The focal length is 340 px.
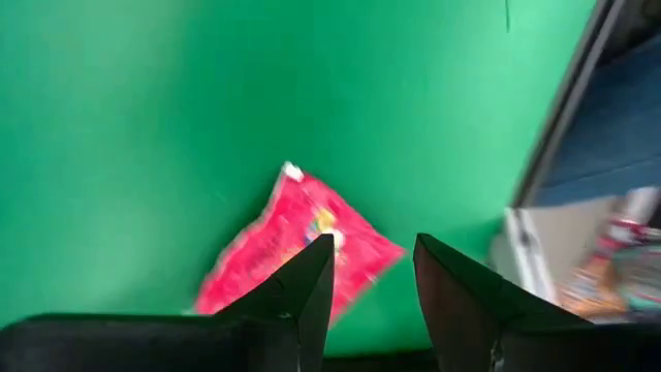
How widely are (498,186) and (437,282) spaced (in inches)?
5.13

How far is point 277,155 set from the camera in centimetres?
14.4

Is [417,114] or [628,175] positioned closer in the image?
[417,114]

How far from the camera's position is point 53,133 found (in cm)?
11.6

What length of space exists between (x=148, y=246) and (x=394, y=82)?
12.8cm

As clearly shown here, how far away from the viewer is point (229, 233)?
0.496 ft

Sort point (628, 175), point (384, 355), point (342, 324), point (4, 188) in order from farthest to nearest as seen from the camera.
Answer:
point (628, 175) > point (384, 355) > point (342, 324) > point (4, 188)

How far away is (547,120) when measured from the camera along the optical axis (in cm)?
18.1

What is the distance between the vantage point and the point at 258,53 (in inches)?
4.94

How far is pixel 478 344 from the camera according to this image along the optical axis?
6.3cm

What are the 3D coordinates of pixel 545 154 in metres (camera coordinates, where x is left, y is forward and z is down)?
(-0.120, 0.188, -0.020)

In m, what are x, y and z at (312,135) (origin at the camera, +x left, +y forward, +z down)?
(0.009, 0.145, -0.023)

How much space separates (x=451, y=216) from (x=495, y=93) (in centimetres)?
6.9

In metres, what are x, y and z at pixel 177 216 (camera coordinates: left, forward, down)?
(0.066, 0.141, 0.011)

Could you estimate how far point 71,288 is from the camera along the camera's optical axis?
0.458 feet

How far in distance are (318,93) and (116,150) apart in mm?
80

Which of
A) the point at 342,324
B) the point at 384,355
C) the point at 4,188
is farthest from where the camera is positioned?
the point at 384,355

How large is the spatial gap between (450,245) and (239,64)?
0.494 feet

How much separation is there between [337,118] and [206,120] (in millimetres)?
54

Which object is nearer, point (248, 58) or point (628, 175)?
point (248, 58)

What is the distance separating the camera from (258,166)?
143mm

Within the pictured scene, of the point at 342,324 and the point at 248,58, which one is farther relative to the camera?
the point at 342,324

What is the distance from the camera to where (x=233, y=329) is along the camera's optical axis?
3.5 cm
